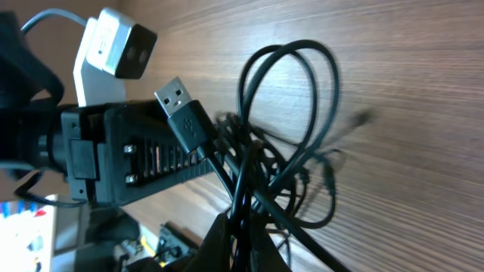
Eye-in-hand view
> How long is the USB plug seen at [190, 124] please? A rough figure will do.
4 centimeters.
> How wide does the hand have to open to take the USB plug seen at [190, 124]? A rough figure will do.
2 centimeters.
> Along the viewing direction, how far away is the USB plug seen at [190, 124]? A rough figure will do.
11 centimeters.
